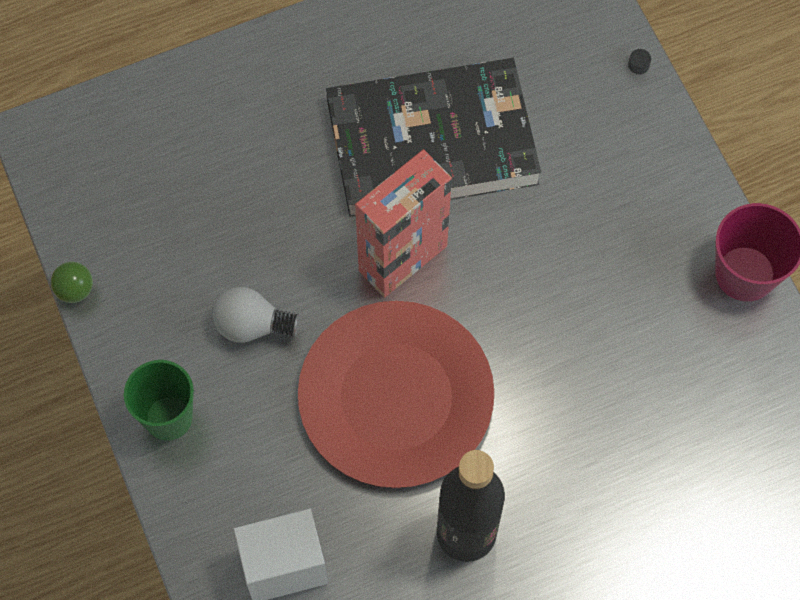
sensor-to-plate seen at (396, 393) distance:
1.76 m.
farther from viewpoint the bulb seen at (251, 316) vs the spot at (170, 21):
The spot at (170, 21).
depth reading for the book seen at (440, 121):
1.85 m.
